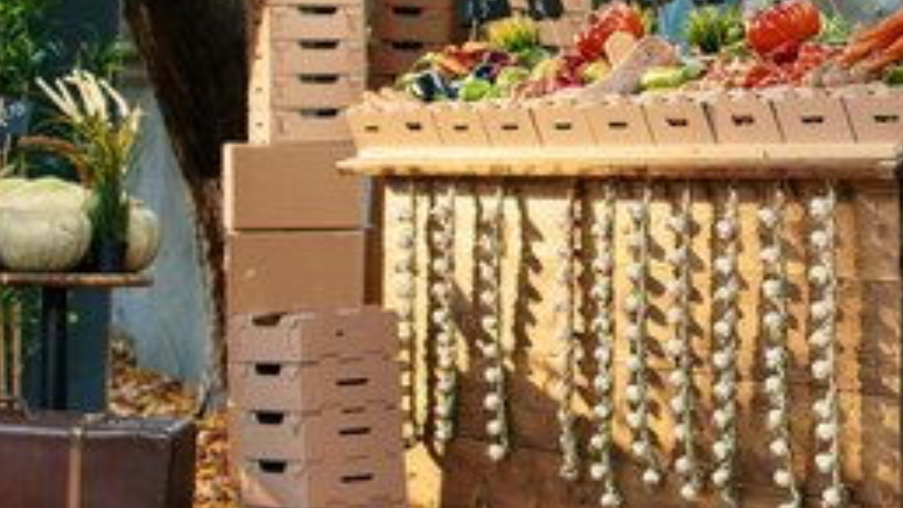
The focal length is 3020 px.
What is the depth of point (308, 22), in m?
8.73
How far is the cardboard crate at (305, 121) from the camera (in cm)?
867.2
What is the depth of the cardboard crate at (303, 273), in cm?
812.5
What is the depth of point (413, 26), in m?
9.29
